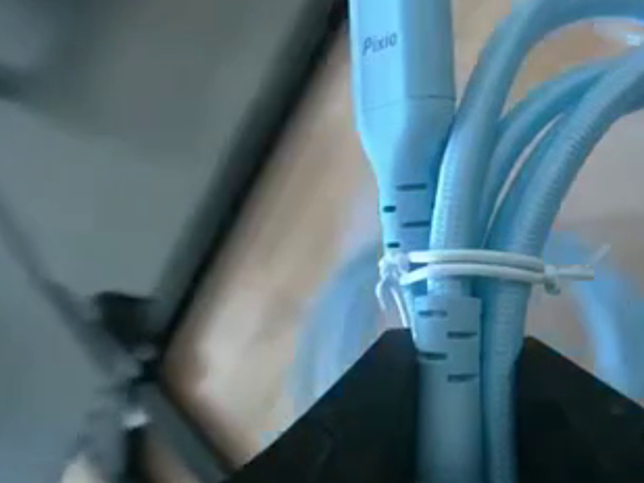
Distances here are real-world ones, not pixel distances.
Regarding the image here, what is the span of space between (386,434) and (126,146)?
7.641ft

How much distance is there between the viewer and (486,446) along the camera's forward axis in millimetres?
87

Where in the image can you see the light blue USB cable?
(642, 221)

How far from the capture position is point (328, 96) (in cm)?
46.8

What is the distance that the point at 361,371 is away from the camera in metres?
0.091

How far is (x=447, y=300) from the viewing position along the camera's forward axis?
0.286 feet

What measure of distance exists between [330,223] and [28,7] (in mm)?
3023

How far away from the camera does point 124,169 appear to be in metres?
2.258

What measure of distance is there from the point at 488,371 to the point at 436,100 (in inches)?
1.49

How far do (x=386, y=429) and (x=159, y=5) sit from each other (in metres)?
2.538

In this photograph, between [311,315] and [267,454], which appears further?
[311,315]

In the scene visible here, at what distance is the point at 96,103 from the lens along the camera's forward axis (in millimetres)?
2471

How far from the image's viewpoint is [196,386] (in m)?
0.471

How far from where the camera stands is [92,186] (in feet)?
7.679

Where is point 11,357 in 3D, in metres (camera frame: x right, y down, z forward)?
(-1.016, 0.383, 2.347)

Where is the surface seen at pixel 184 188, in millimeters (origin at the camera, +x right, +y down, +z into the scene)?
(-395, -155, 2035)

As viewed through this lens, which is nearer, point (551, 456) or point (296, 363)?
point (551, 456)
